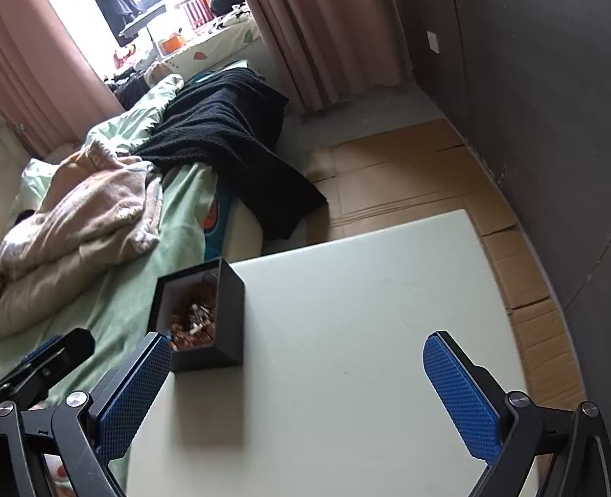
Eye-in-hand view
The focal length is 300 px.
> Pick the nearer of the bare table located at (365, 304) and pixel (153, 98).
bare table located at (365, 304)
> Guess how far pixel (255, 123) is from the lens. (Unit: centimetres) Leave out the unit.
100.7
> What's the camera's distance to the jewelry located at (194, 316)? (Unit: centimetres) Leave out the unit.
34.3
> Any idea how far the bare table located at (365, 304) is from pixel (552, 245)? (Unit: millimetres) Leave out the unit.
607
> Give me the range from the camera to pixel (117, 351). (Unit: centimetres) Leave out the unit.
37.5
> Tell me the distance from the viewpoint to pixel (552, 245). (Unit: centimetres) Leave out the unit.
55.6
